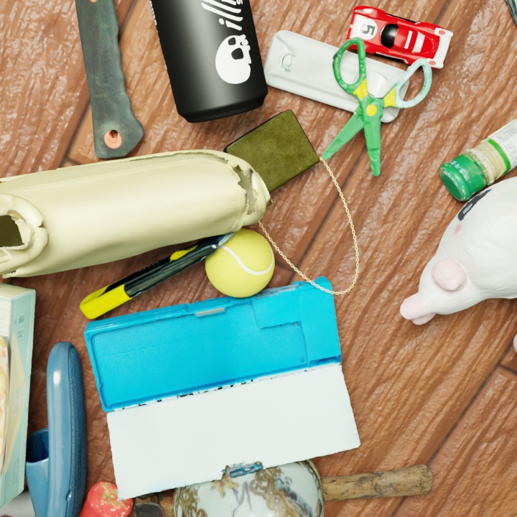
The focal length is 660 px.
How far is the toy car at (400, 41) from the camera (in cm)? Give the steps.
Opposite edges: (349, 24), (447, 51)
Actual span parallel to the image plane ~ 9.1 cm
Apparent span = sqrt((447 - 349)**2 + (51 - 24)**2) = 102 px
Depth = focal length * actual span / apparent span = 660 * 9.1 / 102 = 58.9 cm
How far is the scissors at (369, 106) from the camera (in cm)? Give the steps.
Opposite edges: (362, 39), (323, 160)
Actual span parallel to the image plane ~ 11.4 cm
Apparent span = sqrt((362 - 323)**2 + (160 - 39)**2) = 127 px
Depth = focal length * actual span / apparent span = 660 * 11.4 / 127 = 59.2 cm
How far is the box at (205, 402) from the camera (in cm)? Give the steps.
Opposite edges: (102, 409), (340, 360)
Actual span parallel to the image plane ~ 24.1 cm
Apparent span = sqrt((340 - 102)**2 + (409 - 360)**2) = 243 px
Depth = focal length * actual span / apparent span = 660 * 24.1 / 243 = 65.5 cm
